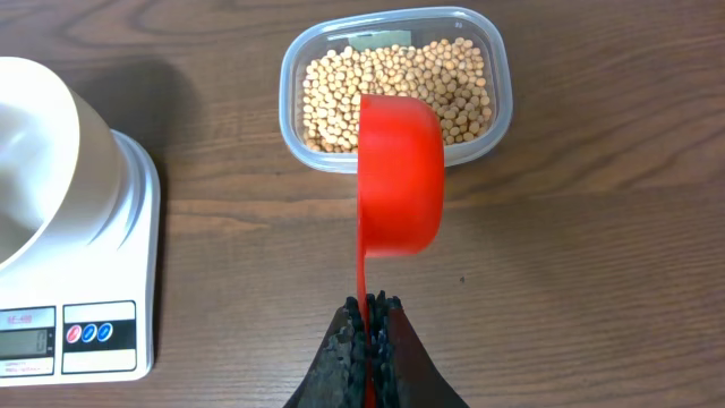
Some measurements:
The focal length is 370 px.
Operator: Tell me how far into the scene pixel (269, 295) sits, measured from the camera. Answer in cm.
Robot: Around 30.3 centimetres.
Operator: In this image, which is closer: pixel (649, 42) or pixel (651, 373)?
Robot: Pixel (651, 373).
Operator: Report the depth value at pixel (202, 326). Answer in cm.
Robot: Around 30.4 centimetres.
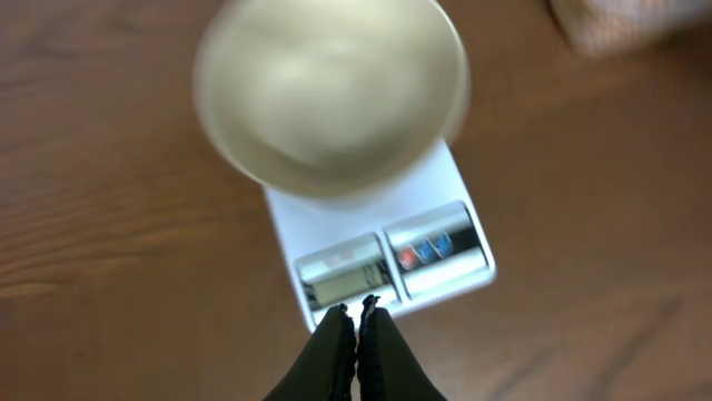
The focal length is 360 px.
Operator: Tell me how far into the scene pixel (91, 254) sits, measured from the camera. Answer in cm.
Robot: Around 30.9 centimetres.
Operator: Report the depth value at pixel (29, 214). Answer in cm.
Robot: Around 32.0 centimetres.
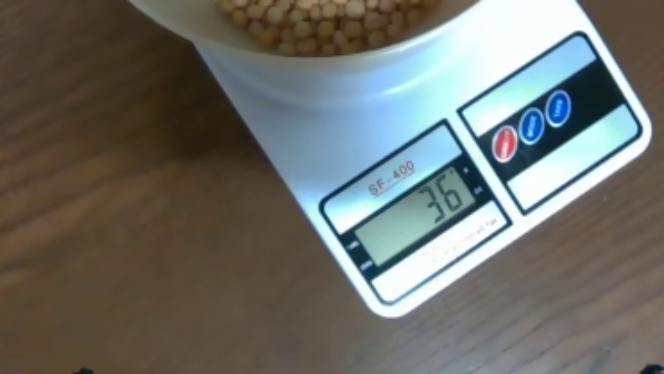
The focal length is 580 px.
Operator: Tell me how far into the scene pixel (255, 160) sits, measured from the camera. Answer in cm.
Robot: Around 27.7 centimetres.
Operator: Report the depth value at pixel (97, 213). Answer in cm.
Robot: Around 27.9 centimetres.
